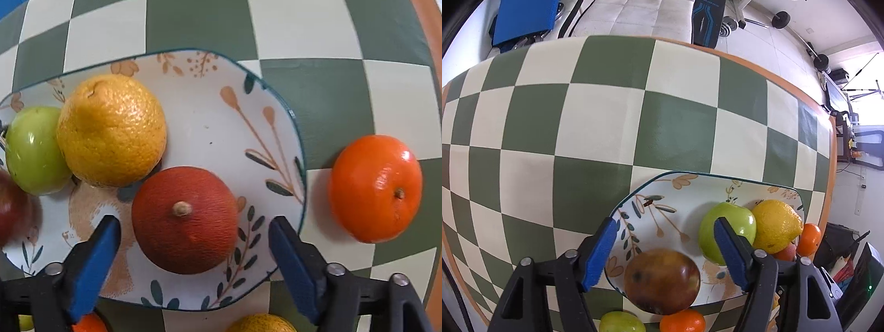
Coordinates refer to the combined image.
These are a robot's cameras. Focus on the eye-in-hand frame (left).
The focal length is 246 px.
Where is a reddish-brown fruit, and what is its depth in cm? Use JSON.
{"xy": [185, 220], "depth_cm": 10.0}
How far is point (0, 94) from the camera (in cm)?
20.3
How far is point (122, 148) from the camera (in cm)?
10.5
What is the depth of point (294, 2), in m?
0.144
